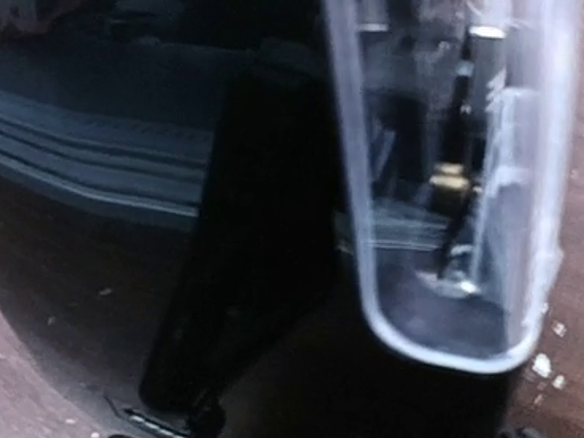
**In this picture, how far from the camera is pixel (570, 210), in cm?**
14.4

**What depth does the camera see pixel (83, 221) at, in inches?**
2.5

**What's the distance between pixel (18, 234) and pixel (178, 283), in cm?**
2.7

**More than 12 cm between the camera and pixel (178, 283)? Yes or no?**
No.

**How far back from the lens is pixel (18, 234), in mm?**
71

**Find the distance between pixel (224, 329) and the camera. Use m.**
0.066

